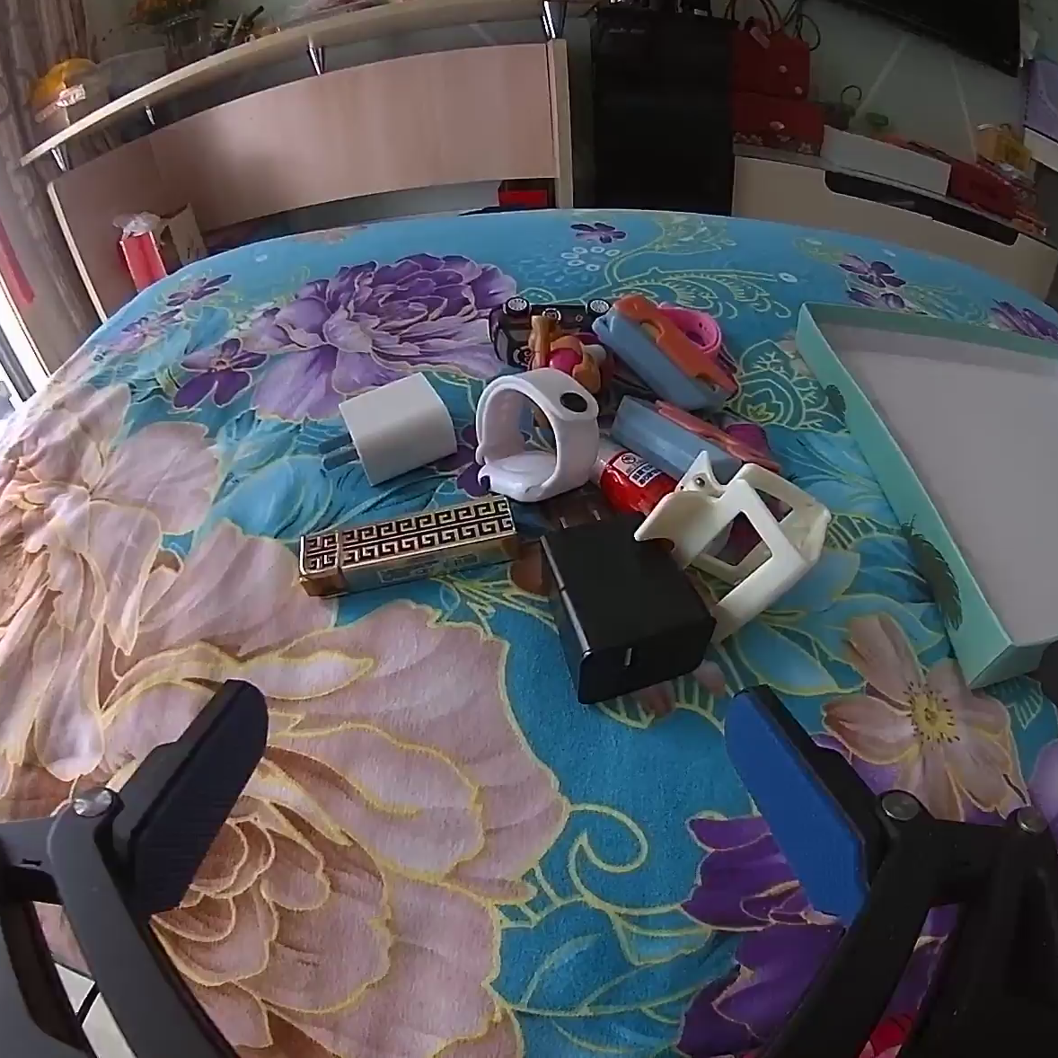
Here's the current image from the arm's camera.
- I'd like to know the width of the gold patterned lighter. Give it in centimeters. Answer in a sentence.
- The real width of the gold patterned lighter is roughly 2.3 centimetres.
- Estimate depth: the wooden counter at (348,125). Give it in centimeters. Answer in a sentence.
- The wooden counter appears at a camera distance of 116.4 centimetres.
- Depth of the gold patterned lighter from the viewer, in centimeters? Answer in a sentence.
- The range from the camera to the gold patterned lighter is 19.5 centimetres.
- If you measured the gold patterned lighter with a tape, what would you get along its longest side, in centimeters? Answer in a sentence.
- The physical length of the gold patterned lighter comes to roughly 8.0 centimetres.
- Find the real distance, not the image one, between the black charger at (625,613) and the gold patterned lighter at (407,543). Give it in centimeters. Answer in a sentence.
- The distance from the black charger to the gold patterned lighter is 8.2 centimetres.
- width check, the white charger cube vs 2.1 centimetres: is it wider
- yes
